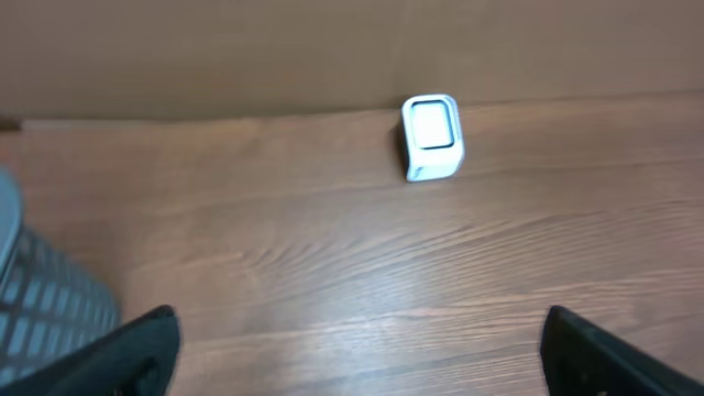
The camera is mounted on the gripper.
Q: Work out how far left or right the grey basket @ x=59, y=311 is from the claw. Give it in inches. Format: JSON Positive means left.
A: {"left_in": 10.7}
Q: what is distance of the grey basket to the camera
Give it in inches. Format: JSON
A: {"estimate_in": 12.9}
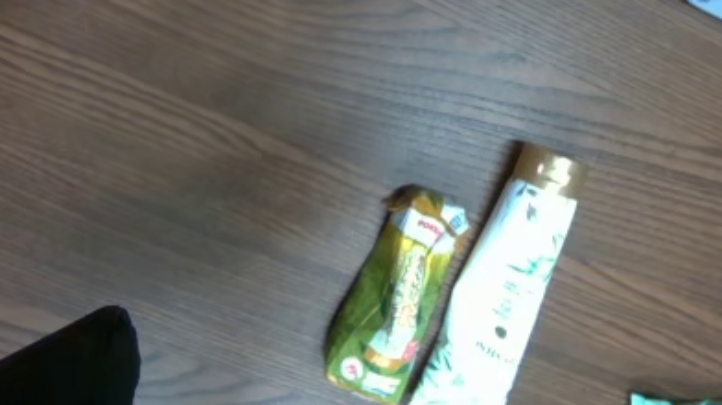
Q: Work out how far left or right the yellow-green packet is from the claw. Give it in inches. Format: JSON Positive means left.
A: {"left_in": 1.5}
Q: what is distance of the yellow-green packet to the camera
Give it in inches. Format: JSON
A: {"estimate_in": 14.9}
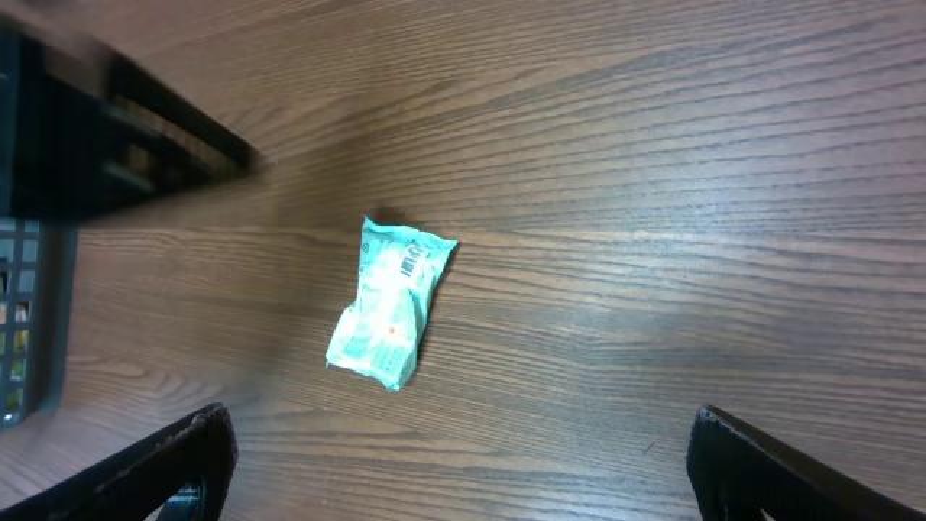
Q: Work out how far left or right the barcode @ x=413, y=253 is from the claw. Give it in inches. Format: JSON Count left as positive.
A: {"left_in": 1.5}
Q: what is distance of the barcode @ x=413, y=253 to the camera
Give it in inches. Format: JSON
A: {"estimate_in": 14.3}
